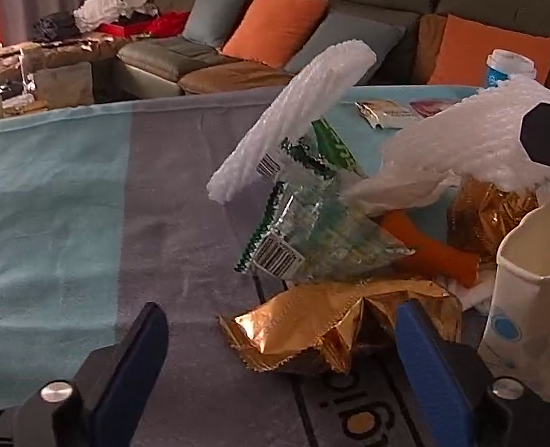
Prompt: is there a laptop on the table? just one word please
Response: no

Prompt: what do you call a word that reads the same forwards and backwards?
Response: it's called a palindrome.

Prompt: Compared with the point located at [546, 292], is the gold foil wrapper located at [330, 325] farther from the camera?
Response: Yep.

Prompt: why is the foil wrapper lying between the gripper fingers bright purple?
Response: it's not purple, it's gold

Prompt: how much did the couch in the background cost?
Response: i can't tell the couch's price from a photo.

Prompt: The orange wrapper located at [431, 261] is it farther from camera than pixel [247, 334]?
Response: Yep.

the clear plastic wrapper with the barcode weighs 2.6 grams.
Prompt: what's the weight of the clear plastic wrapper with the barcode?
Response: 2.6 grams

